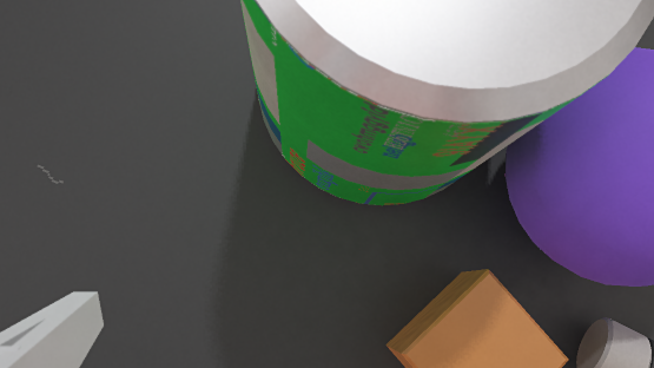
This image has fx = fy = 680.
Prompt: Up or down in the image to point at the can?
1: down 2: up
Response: 2: up

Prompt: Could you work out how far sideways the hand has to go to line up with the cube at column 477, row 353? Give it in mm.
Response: Right by 15 mm.

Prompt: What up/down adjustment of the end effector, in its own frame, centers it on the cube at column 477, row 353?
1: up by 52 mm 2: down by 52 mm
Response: 2: down by 52 mm

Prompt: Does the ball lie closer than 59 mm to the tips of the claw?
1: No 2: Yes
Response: 1: No

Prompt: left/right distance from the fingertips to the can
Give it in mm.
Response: Right by 2 mm.

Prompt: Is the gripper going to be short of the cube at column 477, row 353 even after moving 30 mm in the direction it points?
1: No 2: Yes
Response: 2: Yes

